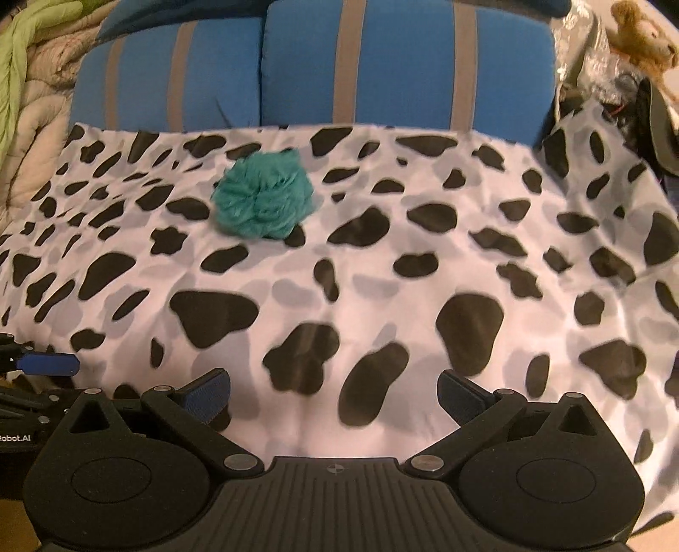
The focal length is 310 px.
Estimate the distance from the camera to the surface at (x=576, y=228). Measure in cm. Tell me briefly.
Approximately 37.1 cm.
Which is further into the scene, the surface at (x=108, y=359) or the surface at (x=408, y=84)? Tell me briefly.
Probably the surface at (x=408, y=84).
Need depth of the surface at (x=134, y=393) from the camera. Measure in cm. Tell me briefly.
Around 26.6 cm.
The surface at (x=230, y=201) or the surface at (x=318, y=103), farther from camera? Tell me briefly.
The surface at (x=318, y=103), I'd say.
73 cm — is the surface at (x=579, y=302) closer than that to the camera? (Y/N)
Y
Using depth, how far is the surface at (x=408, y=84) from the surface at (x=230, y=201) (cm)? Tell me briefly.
Looks like 38.7 cm.
